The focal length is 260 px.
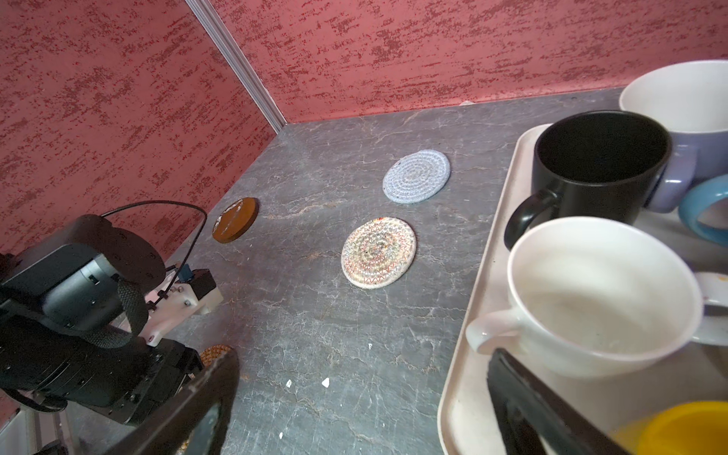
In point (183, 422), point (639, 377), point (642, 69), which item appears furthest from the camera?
point (642, 69)

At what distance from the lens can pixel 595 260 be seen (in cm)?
17.7

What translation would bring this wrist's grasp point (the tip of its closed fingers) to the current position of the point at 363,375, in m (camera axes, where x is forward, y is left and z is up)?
(0.169, -0.005, -0.099)

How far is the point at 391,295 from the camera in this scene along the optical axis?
0.30m

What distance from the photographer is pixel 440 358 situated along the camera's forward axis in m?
0.24

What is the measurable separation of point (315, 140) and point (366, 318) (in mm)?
457

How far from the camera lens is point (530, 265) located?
184 mm

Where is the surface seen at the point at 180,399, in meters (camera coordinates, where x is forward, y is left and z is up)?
(0.071, 0.049, -0.046)

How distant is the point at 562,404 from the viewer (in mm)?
66

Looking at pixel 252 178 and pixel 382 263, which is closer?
pixel 382 263

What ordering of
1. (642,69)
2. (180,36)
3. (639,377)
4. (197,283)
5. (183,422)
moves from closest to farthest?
(183,422)
(639,377)
(197,283)
(642,69)
(180,36)

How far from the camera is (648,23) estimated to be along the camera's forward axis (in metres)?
0.32

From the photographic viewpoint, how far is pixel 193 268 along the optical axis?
51.6 cm

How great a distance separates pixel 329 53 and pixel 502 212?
0.48m

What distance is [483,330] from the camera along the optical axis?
0.16 meters

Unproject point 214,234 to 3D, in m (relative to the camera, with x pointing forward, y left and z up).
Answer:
(0.538, 0.305, -0.028)

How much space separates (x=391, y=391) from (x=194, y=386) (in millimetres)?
216

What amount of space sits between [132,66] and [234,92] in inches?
8.54

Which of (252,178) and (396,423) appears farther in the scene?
(252,178)

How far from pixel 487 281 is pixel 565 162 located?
0.13m

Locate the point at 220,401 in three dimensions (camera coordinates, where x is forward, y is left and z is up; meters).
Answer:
(0.084, 0.046, -0.056)

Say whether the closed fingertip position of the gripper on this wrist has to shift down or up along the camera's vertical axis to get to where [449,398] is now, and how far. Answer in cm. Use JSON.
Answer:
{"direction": "down", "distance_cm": 9.1}

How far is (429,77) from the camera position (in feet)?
1.62

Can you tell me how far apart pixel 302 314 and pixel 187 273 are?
14.6 centimetres

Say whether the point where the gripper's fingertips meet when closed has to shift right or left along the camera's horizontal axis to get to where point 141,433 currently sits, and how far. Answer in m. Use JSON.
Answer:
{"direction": "left", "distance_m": 0.051}

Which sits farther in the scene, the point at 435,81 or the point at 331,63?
the point at 331,63

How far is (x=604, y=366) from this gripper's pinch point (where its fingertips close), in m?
0.13
